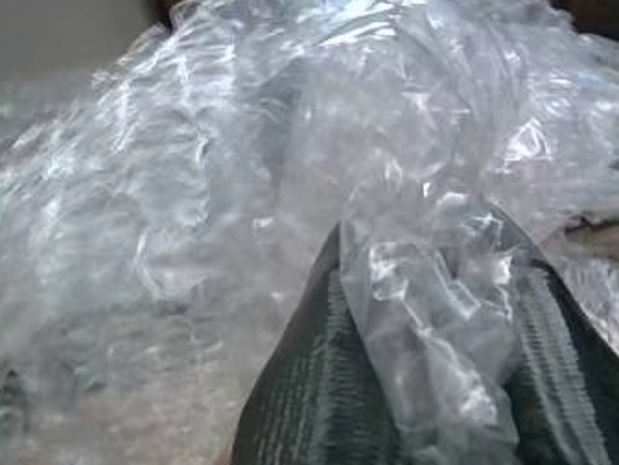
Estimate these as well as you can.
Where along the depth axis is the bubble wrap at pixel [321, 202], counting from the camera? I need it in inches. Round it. about 4 in
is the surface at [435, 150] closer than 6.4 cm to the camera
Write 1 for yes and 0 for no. 0
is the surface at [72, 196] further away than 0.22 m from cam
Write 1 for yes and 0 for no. 0
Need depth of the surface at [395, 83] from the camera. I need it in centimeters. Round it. about 11 cm
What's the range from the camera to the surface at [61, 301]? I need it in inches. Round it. about 5 in
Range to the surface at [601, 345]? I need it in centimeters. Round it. about 7 cm
